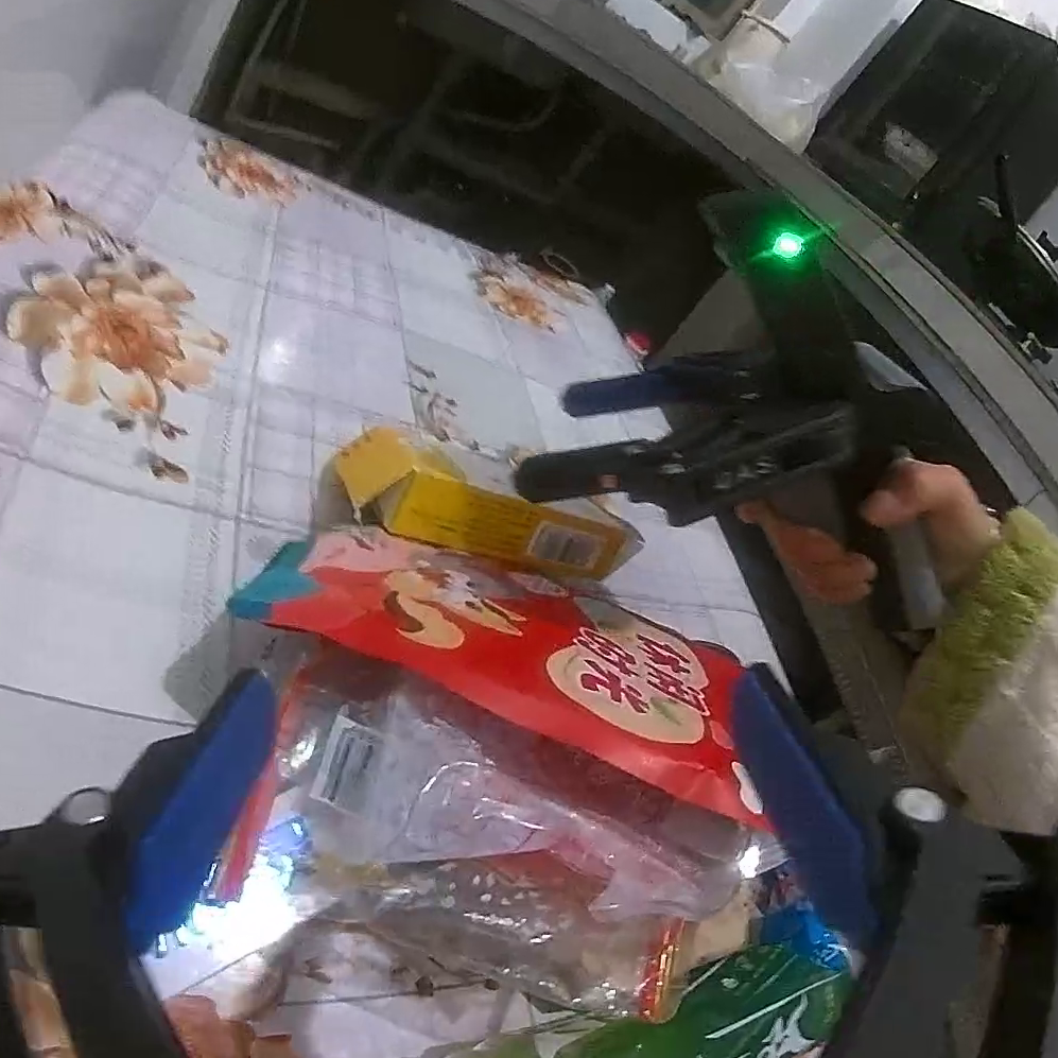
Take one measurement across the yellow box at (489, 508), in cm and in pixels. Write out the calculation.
True size ≈ 14.9 cm
Opposite edges: (335, 464), (634, 550)
Apparent size = √((634 - 335)² + (550 - 464)²) = 311 px
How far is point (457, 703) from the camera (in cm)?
16.9
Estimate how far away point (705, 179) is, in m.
1.294
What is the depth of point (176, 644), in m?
0.214
